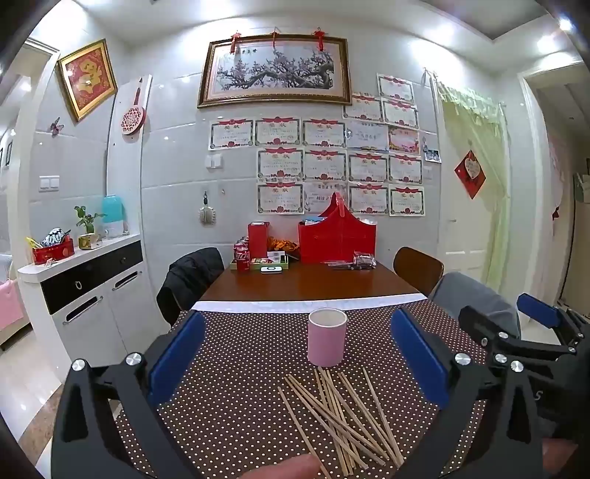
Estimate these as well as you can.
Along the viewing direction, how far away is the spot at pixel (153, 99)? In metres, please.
1.12 metres.
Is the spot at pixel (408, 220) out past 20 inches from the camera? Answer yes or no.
Yes.
